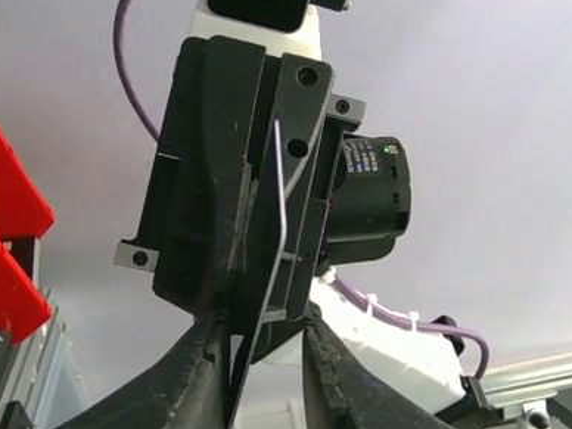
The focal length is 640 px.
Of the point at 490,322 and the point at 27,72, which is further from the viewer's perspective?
the point at 490,322

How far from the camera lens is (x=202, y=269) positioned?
233 mm

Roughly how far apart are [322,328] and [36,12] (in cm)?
62.0

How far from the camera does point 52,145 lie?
28.06 inches

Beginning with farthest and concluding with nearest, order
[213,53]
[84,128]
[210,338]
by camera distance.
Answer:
1. [84,128]
2. [213,53]
3. [210,338]

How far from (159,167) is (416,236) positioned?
610mm

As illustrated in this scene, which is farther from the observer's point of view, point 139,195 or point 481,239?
point 481,239

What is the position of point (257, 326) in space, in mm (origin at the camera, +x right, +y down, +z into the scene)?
(-8, 30, 169)

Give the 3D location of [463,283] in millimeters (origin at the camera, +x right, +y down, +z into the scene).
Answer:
(244, 96, 878)

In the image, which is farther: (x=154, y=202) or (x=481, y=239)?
(x=481, y=239)

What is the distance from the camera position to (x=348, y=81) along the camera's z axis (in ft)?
2.365

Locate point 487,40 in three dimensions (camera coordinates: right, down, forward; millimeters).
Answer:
(222, -191, 717)

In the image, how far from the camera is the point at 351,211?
1.113 ft

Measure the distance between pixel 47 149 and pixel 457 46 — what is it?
470mm

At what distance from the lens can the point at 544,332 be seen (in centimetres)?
93.8

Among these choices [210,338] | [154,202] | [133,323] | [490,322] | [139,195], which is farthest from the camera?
[490,322]

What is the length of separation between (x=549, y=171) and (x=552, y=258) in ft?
0.449

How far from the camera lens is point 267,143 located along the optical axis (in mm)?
231

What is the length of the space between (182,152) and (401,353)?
10.52 inches

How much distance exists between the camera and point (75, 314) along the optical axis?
0.826m

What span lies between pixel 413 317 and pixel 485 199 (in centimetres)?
37.0

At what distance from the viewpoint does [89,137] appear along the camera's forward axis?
71.5cm

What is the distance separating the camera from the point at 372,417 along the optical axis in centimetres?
8.4
